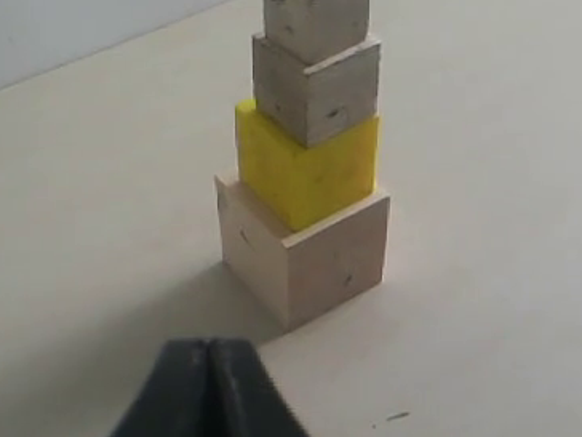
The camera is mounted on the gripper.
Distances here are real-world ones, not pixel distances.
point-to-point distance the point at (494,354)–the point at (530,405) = 0.04 meters
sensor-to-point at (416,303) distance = 0.53 meters
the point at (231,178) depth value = 0.50 meters
